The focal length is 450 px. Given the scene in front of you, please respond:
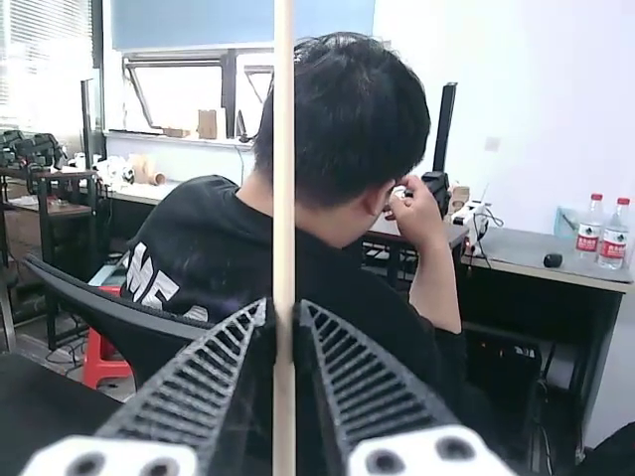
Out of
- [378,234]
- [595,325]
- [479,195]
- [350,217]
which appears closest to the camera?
[350,217]

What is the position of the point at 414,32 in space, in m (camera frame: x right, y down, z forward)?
(0.457, -0.966, 2.121)

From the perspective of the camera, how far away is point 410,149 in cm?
48.1

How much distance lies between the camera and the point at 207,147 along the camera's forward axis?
114.44 inches

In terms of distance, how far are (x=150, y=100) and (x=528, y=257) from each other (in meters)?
2.695

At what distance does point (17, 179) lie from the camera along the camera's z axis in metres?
2.157

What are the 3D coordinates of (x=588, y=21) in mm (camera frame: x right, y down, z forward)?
(1091, -872, 1814)

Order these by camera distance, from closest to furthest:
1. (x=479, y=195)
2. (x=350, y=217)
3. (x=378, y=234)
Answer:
1. (x=350, y=217)
2. (x=378, y=234)
3. (x=479, y=195)

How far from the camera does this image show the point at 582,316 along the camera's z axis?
173.9cm

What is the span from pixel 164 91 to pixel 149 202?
4.084 feet

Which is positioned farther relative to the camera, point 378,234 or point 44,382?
point 378,234

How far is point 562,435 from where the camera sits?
6.032 ft

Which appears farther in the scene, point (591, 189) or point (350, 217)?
point (591, 189)

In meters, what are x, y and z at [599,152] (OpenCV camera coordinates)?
(1.173, -0.356, 1.893)

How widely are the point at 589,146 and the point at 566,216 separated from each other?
30.2 centimetres

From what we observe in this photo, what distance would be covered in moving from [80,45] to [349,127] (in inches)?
130.83

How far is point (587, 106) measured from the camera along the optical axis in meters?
1.881

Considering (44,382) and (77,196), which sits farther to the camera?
(77,196)

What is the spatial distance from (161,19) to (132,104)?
634 millimetres

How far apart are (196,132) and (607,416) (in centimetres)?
264.7

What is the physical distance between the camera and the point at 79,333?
217.1 cm

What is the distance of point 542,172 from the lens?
2007mm

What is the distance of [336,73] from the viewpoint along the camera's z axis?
44.1 centimetres
